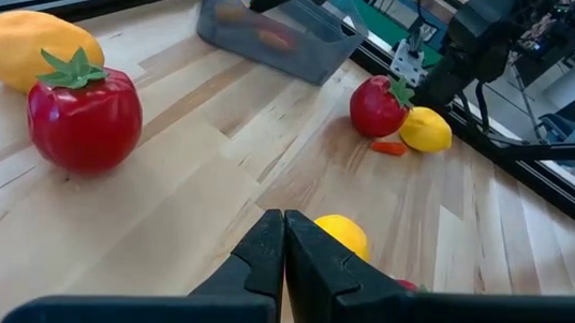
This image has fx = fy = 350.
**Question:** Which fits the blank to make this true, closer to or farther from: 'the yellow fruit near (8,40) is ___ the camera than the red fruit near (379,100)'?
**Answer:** closer to

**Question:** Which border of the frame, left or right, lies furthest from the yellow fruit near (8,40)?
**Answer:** right

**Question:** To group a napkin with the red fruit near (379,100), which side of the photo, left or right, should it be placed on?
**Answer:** right

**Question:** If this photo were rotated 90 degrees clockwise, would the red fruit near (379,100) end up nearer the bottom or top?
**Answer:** bottom

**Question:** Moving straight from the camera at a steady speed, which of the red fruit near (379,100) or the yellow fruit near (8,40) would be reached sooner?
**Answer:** the yellow fruit

